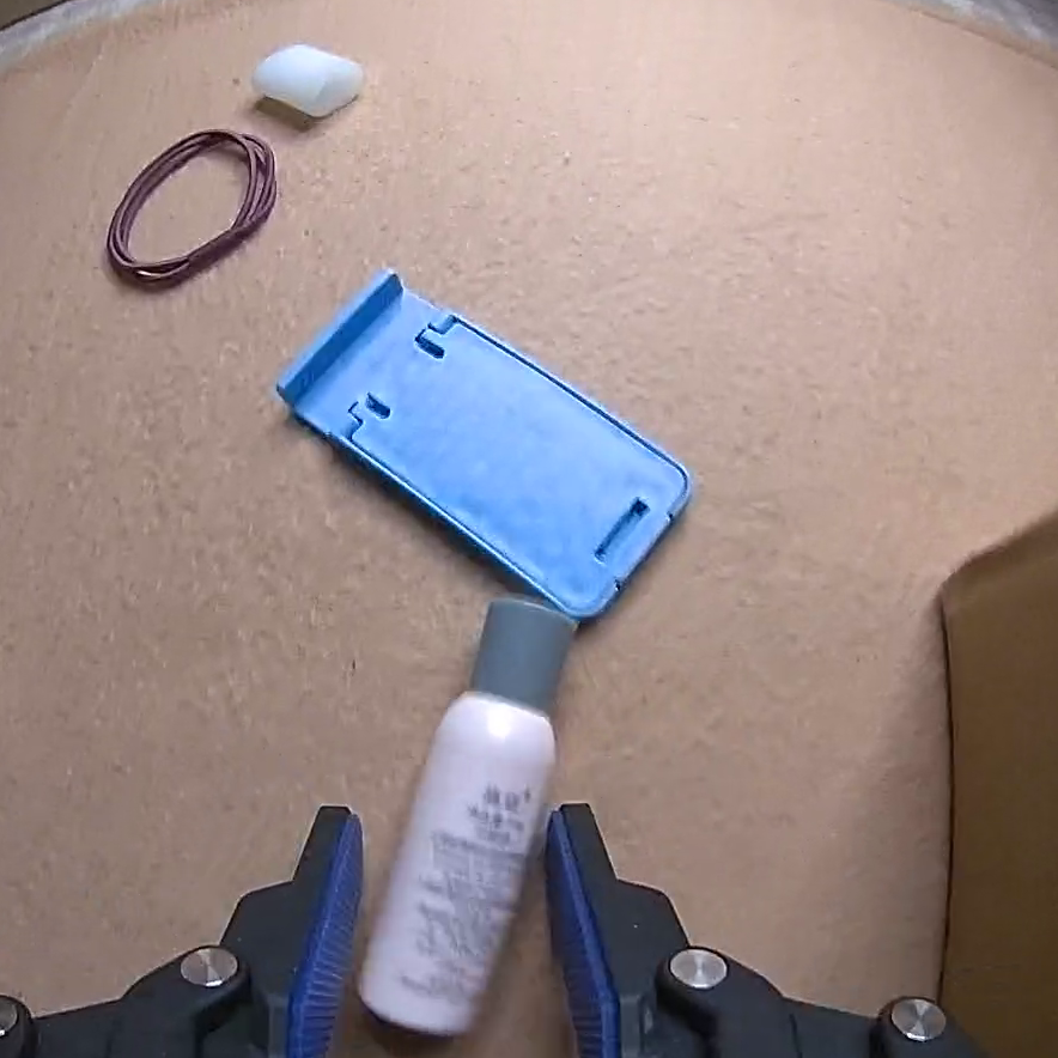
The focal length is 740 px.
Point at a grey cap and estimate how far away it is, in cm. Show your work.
Pixel: (524, 656)
Edge pixels: (507, 700), (537, 602)
Size in the image = √((537 - 507)² + (700 - 602)²) = 102 px
Physical size ≈ 1.6 cm
Depth = focal length · physical size / size in the image = 740 · 1.6 / 102 = 11.6 cm
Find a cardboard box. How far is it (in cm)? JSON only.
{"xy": [1047, 766], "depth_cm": 8.1}
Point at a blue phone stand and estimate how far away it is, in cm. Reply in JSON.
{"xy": [485, 449], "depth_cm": 13.4}
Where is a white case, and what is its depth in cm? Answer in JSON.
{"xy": [308, 81], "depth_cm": 15.4}
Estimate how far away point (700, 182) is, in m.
0.144
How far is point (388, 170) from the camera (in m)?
0.155
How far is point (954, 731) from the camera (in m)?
0.114
